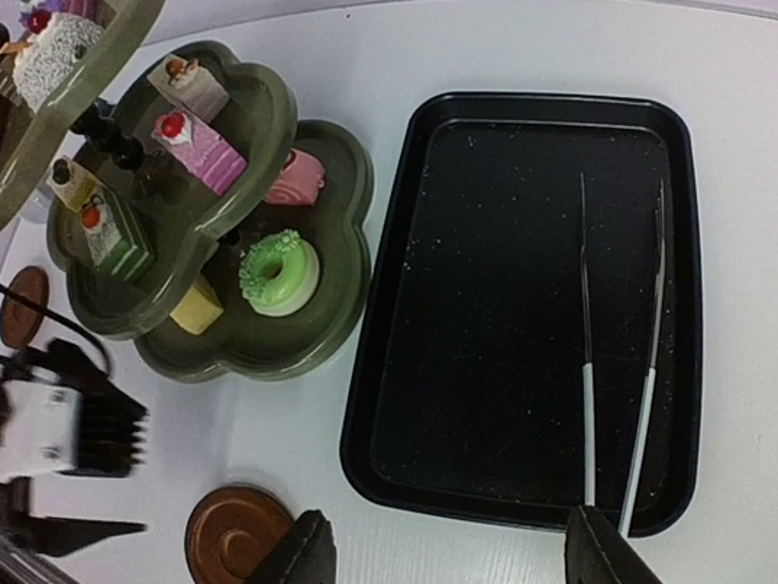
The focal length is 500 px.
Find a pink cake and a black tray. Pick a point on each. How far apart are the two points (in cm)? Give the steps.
Pink cake: at (181, 132), depth ≈ 26.1 cm
Black tray: at (465, 418), depth ≈ 34.4 cm
Gap across the image ≈ 25.4 cm
Depth gap = 34.4 - 26.1 = 8.3 cm
Straight-line distance = √(gap across the image² + depth gap²) = √(25.4² + 8.3²) = 26.7 cm
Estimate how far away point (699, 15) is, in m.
0.449
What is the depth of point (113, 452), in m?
0.178
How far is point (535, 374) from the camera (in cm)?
34.7
